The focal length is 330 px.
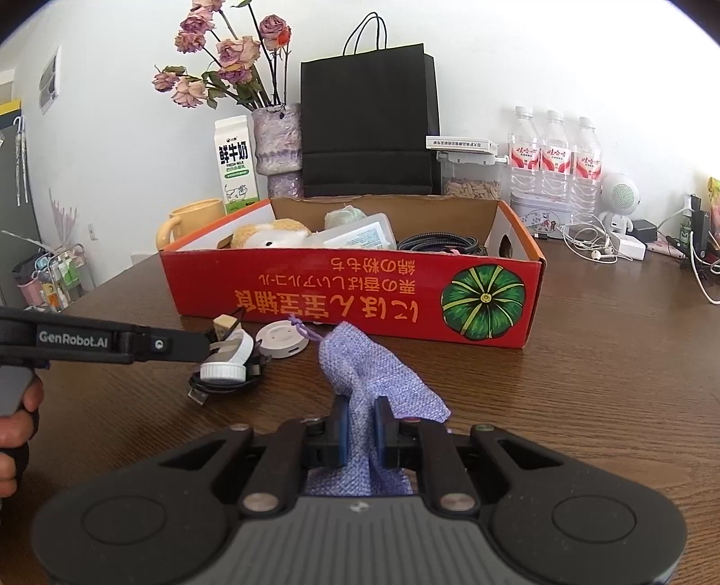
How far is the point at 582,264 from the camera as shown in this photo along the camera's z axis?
0.38 meters

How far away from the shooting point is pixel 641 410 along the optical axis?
161 mm

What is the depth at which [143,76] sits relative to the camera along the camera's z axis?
0.70 m

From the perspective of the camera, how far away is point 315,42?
53.3 centimetres

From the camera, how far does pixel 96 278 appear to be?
1.37 m

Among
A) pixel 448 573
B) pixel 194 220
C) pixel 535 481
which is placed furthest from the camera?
pixel 194 220

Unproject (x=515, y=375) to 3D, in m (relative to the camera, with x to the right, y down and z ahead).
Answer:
(0.105, 0.035, 0.208)

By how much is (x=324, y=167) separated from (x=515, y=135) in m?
0.37

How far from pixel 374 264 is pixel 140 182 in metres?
1.16

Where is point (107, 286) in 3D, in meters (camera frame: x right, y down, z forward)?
(-0.407, -0.062, 0.421)

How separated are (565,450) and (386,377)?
0.11 m

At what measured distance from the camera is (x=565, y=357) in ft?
0.72

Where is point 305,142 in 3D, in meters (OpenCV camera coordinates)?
(-0.108, -0.352, 0.573)

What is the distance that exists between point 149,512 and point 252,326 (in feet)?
0.80

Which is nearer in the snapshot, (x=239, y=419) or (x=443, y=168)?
(x=239, y=419)

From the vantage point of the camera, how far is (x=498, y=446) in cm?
7.7

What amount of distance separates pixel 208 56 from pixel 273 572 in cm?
103.4

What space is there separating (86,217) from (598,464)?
192.0 cm

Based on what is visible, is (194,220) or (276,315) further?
(194,220)

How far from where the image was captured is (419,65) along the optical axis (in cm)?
41.9

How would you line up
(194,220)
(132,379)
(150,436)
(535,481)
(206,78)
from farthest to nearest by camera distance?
1. (206,78)
2. (194,220)
3. (132,379)
4. (150,436)
5. (535,481)

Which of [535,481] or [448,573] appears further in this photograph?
[535,481]

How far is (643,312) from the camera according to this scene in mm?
263
